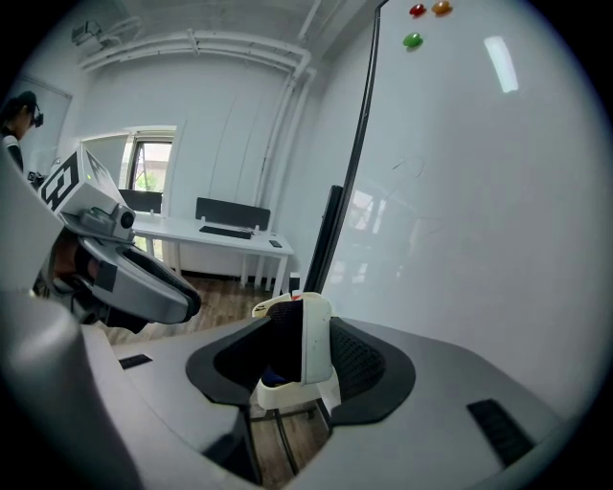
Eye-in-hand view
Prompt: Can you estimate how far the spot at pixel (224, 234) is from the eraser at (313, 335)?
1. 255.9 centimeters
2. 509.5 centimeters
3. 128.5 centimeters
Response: 3

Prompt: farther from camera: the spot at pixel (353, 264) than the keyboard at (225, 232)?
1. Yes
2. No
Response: 2

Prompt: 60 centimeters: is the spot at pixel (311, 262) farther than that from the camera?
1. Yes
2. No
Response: 2

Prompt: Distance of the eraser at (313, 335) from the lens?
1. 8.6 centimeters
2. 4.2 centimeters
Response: 1

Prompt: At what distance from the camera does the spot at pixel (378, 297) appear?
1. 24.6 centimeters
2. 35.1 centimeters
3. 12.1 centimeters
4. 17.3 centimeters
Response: 3

